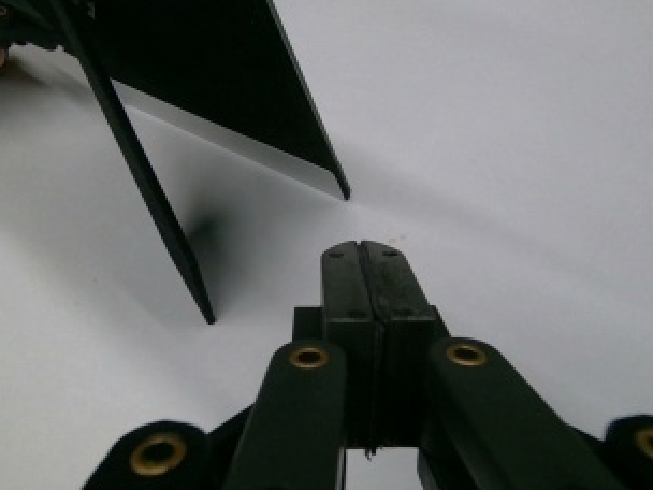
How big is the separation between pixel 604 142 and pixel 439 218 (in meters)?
0.093

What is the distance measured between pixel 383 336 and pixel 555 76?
0.235 meters

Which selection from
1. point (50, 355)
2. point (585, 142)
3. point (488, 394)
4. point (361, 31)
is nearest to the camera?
point (488, 394)

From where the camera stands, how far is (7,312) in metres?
0.214

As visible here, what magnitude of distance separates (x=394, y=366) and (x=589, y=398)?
0.426 feet

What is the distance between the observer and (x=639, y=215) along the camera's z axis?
0.675 feet

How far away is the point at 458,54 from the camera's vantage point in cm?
27.1

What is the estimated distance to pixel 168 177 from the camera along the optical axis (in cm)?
24.6

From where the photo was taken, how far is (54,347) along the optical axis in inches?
7.95

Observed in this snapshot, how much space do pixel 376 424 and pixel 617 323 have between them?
5.76 inches

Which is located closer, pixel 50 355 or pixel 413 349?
pixel 413 349

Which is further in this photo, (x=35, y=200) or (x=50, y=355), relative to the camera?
(x=35, y=200)

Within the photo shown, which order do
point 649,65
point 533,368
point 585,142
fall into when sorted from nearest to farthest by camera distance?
point 533,368, point 585,142, point 649,65

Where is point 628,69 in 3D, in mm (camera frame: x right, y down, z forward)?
(162, -94, 251)

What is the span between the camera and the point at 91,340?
7.94 inches

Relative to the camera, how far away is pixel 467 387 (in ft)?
0.210

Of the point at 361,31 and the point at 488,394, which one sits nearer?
the point at 488,394

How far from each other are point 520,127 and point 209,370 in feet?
0.623

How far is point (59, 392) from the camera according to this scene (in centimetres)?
19.1

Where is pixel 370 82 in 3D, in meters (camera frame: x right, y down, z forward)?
(0.025, -0.092, 0.266)

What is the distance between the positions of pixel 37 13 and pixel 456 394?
0.266 meters

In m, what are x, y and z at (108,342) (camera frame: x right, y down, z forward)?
(-0.095, 0.042, 0.200)

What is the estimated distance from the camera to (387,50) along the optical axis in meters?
0.280
